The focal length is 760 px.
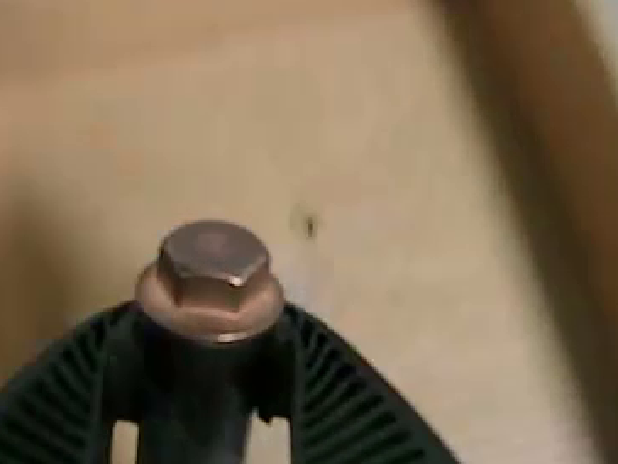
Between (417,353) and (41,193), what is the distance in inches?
3.95

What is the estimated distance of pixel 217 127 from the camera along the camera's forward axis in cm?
19.6

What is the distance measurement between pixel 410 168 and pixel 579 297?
5.2cm

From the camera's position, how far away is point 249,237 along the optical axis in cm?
11.3

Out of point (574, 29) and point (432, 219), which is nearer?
point (574, 29)

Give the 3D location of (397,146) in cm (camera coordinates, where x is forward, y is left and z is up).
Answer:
(20.1, -2.3, 2.2)

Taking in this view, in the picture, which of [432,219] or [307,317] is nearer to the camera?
[307,317]

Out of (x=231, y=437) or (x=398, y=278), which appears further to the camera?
(x=398, y=278)

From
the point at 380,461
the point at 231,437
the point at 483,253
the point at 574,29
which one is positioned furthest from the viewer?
the point at 483,253

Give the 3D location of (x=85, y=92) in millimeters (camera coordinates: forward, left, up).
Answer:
(194, 58, 36)

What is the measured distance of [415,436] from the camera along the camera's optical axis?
9.6 cm

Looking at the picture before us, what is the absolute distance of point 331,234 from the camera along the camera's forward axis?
0.19 metres

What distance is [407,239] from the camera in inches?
7.70

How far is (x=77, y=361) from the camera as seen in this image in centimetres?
10.6

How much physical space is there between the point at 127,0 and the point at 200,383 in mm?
102

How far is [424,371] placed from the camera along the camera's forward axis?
0.618ft

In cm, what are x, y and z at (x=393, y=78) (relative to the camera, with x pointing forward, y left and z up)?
(20.6, -2.3, 4.1)

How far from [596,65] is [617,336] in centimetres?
6.5

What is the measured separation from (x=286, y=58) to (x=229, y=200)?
0.140 ft

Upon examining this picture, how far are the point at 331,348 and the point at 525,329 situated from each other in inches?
3.72

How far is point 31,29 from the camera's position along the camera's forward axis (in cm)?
17.5

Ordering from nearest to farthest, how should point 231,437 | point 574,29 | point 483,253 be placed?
1. point 231,437
2. point 574,29
3. point 483,253

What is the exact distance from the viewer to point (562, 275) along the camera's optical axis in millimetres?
199
